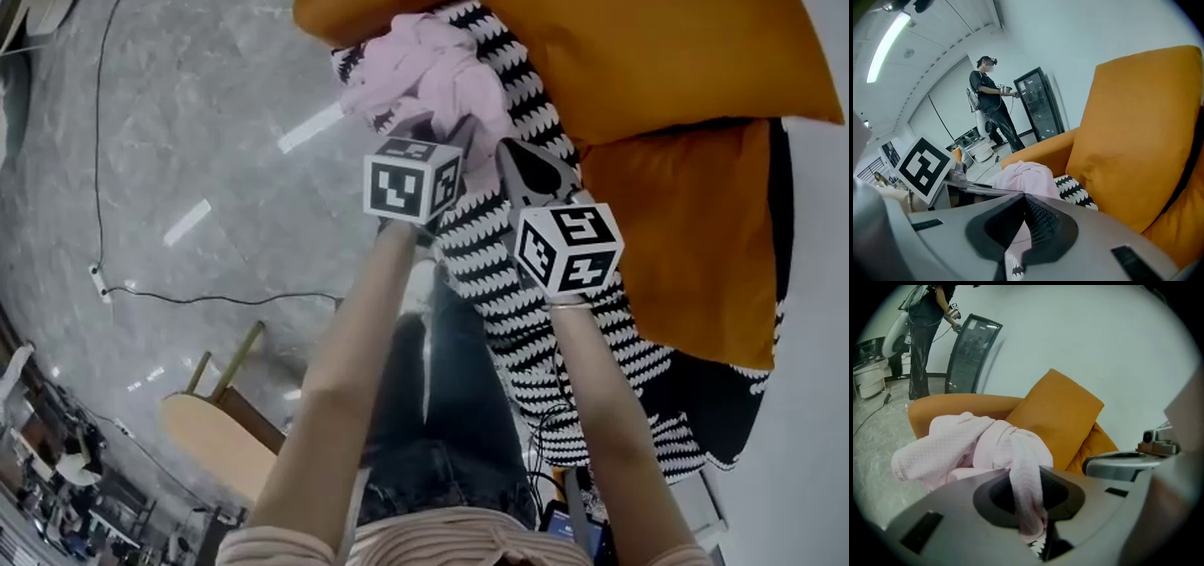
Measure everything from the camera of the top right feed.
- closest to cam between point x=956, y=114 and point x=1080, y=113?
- point x=1080, y=113
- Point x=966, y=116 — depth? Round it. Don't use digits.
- eighty-nine inches
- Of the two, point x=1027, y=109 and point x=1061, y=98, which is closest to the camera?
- point x=1061, y=98
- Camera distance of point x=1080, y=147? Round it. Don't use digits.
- eleven inches
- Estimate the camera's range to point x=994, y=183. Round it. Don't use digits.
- seven inches
